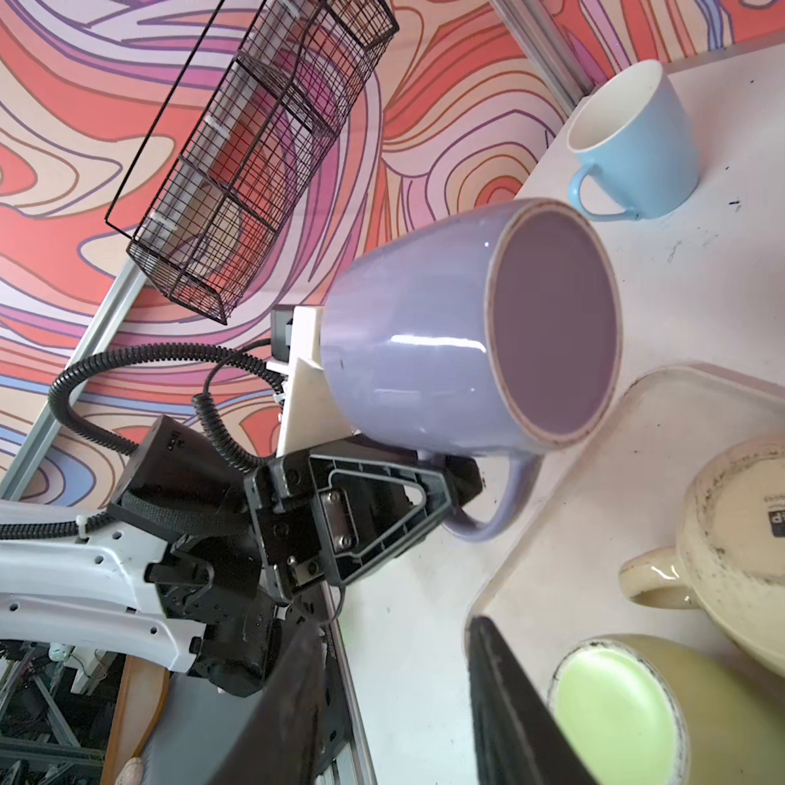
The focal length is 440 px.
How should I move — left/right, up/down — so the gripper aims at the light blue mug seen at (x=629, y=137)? Right: 20.2 centimetres, up: 9.9 centimetres.
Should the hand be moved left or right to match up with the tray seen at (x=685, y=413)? Right.
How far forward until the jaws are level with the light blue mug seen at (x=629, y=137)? 34.1 centimetres.
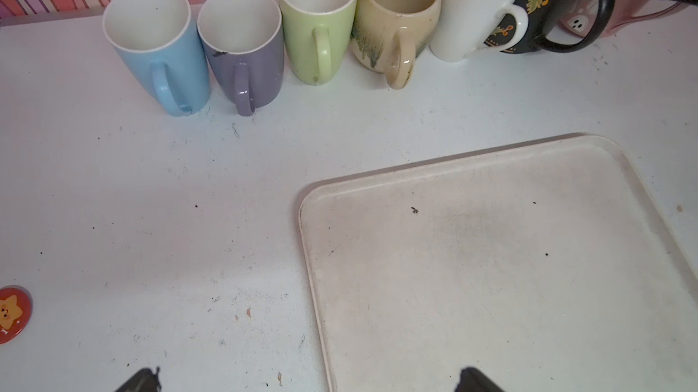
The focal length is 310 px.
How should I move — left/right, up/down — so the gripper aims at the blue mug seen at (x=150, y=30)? Left: 16.3 centimetres, up: 10.4 centimetres.
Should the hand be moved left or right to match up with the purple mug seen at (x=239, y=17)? Left.
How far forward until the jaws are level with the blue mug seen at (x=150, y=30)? 31.5 centimetres.
